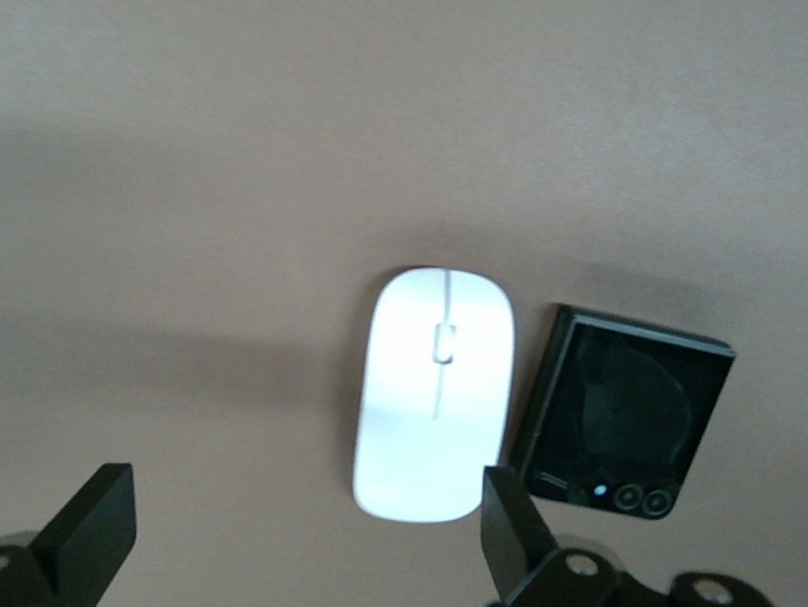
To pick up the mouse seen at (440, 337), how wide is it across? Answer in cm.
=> Just about 5.6 centimetres.
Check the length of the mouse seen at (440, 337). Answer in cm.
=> I make the mouse seen at (440, 337) about 10.8 centimetres.
